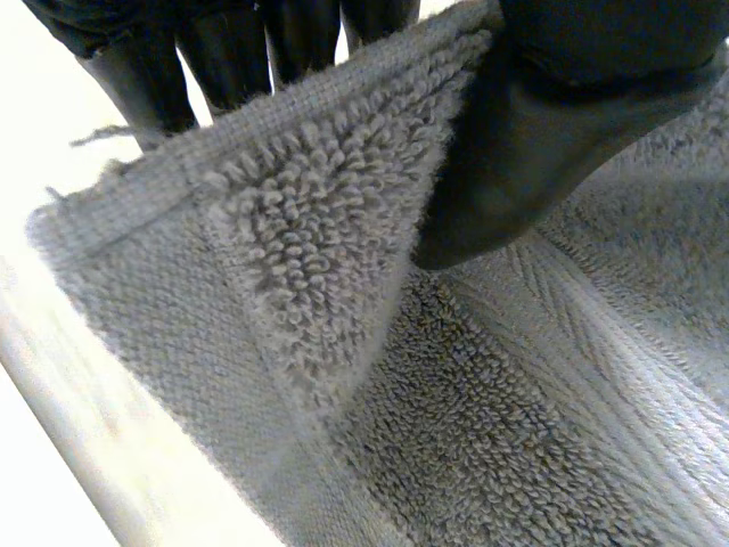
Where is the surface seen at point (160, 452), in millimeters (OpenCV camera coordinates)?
(-225, 192, 485)

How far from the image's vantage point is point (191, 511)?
48.7 centimetres

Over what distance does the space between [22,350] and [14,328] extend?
0.025 m

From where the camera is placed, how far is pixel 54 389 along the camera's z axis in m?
0.477

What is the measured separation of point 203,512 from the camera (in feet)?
1.600

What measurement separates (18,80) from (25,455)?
1.341ft

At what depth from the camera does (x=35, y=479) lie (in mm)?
468

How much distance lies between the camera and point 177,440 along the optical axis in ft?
1.603

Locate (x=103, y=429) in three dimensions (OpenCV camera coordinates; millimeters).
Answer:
(-285, 165, 481)

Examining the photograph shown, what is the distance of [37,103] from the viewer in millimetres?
494

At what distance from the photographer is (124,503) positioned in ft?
1.573

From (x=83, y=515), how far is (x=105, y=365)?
0.156 m

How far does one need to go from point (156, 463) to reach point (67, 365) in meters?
0.143

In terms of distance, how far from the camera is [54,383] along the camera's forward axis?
18.78 inches

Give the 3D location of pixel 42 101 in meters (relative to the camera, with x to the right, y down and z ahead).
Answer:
(-0.360, -0.196, 0.495)

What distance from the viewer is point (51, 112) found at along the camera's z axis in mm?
495
